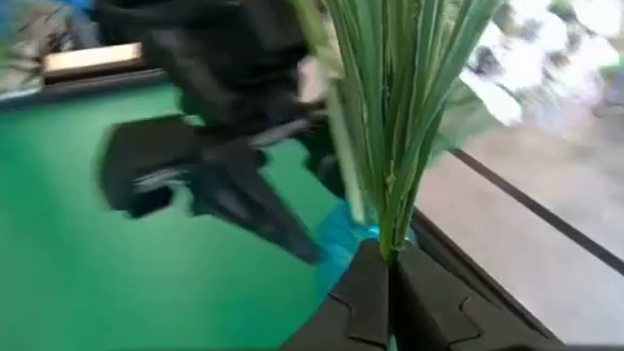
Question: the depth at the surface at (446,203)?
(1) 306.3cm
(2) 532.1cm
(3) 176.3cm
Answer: (3) 176.3cm

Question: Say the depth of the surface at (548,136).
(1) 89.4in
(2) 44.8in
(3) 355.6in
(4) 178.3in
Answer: (1) 89.4in

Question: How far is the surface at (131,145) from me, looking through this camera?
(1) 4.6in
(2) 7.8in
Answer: (2) 7.8in

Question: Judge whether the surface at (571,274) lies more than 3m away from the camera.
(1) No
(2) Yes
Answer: (1) No

